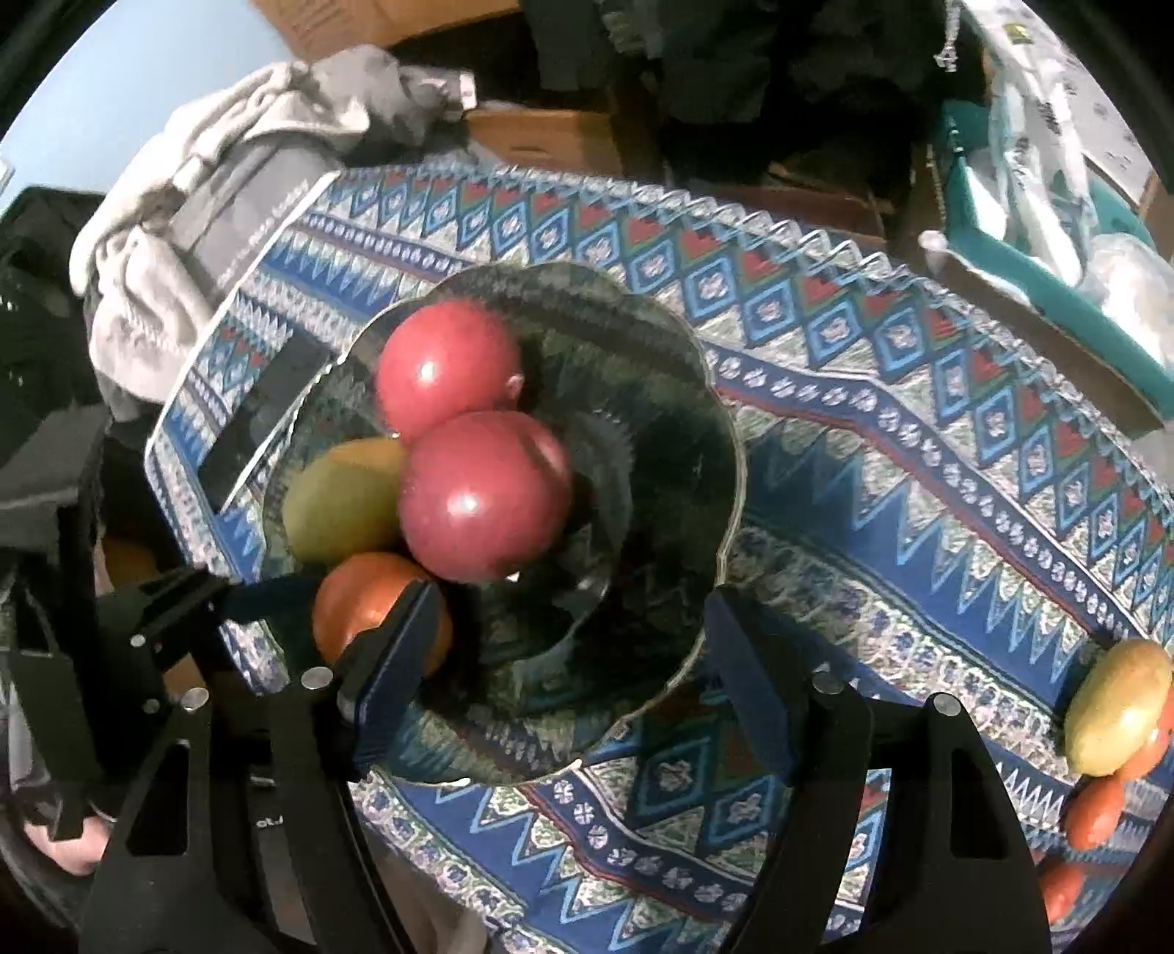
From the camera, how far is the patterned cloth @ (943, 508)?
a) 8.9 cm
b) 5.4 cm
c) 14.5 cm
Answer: c
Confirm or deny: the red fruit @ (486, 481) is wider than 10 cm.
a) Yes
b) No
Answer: b
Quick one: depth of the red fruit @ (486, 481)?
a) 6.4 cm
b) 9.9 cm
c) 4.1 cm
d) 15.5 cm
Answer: d
